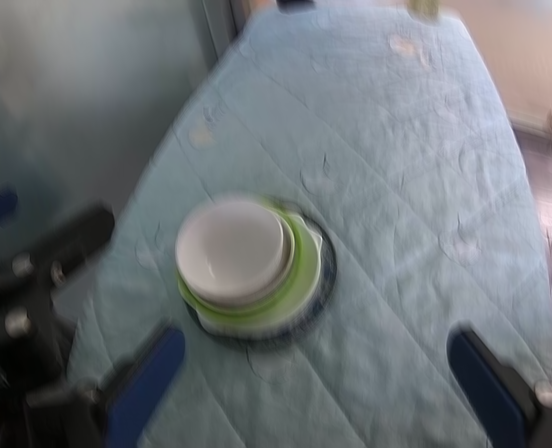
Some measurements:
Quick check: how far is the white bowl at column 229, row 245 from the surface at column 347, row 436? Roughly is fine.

The distance of the white bowl at column 229, row 245 from the surface at column 347, row 436 is about 215mm.

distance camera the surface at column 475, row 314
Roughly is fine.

The z-distance from the camera to the surface at column 475, row 314 is 278mm.

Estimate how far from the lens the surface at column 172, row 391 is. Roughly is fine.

The scene depth at the surface at column 172, row 391 is 293mm.

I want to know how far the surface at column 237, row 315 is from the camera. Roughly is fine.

The distance from the camera to the surface at column 237, row 315 is 262mm.

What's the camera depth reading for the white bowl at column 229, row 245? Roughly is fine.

The scene depth at the white bowl at column 229, row 245 is 278mm.

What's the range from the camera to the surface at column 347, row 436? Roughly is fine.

The surface at column 347, row 436 appears at a camera distance of 243mm.

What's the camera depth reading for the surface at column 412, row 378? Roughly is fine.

In this image, the depth of the surface at column 412, row 378 is roughly 260mm.

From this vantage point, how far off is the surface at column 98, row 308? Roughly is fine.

The surface at column 98, row 308 has a depth from the camera of 353mm.

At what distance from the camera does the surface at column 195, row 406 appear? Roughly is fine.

The surface at column 195, row 406 appears at a camera distance of 281mm.

